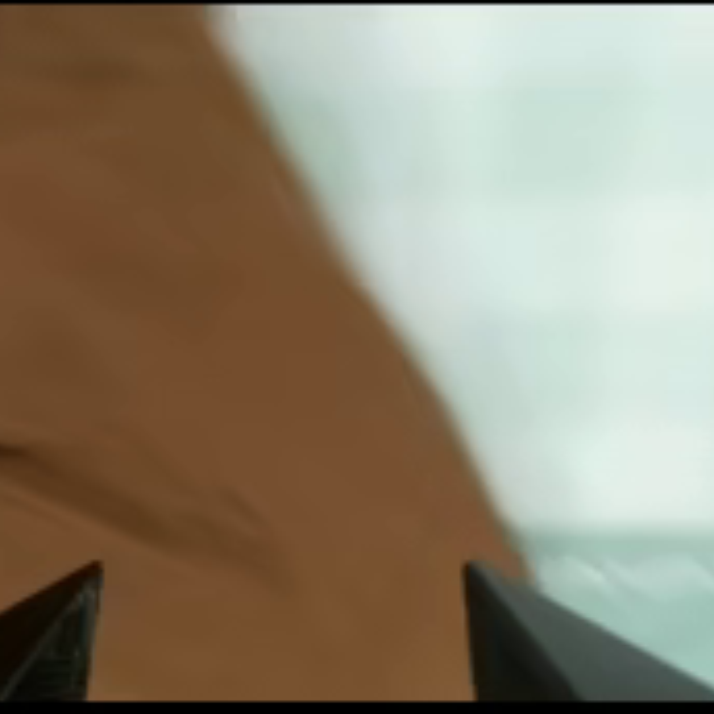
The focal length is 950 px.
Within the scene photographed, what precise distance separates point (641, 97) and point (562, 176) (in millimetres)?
32

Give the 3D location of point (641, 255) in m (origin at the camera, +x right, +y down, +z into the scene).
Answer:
(0.093, -0.033, 0.324)

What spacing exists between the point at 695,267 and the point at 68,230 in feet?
0.716

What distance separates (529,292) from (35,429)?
0.188m

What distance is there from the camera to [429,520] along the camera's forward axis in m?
0.357

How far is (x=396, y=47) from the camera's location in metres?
0.320

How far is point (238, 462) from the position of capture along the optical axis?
35.4 centimetres

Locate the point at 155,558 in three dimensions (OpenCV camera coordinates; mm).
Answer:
(-78, 78, 362)

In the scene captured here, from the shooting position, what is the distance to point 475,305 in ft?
1.104

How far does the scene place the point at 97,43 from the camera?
0.330 metres

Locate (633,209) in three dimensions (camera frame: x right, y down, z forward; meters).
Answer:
(0.089, -0.048, 0.321)

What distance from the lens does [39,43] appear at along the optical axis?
13.11 inches

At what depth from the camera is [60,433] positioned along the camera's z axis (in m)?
0.352

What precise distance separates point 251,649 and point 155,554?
2.12 inches

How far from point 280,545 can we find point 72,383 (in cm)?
10.0

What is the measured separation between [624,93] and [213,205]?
140 mm

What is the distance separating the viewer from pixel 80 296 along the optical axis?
350 millimetres

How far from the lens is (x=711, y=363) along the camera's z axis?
0.330 metres
